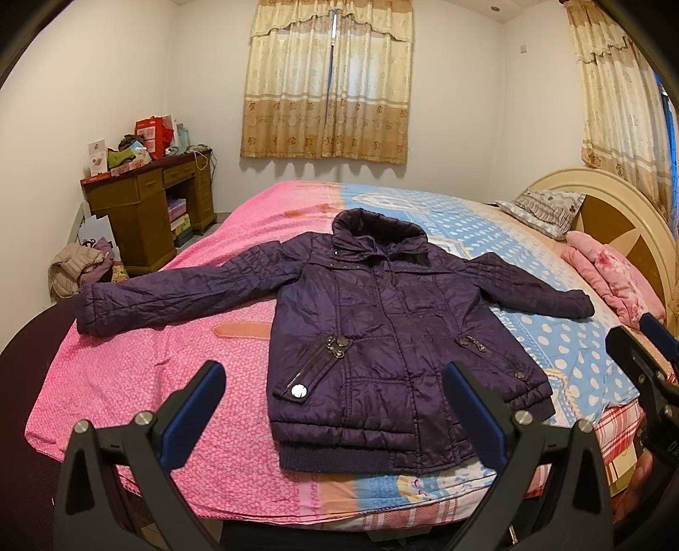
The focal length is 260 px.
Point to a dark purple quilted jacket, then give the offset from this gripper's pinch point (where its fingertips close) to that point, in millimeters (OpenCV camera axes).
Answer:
(382, 322), offset (75, 15, 239)

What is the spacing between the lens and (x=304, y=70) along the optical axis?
154.1 centimetres

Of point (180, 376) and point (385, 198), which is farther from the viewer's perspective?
point (385, 198)

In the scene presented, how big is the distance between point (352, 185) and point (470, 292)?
3.597ft

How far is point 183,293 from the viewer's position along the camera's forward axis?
37.7 cm

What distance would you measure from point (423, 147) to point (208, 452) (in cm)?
236.1

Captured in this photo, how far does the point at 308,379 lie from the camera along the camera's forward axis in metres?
0.280

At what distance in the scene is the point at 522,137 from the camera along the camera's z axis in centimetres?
143.3

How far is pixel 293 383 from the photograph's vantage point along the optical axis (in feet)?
0.896

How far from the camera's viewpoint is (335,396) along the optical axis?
0.874 ft

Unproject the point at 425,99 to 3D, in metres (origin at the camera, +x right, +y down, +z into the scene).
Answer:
(0.795, -1.587, 1.662)

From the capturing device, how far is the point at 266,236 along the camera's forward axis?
0.639 meters

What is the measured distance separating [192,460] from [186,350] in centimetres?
16.3

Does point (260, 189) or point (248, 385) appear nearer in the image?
point (248, 385)

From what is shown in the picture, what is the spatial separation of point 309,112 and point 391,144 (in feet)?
2.335

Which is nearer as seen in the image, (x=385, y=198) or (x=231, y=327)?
(x=231, y=327)

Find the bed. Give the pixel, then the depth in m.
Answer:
[127,373], 0.258 m

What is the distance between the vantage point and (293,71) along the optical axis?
1544mm

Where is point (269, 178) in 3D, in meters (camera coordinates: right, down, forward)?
(-0.534, -0.958, 2.079)
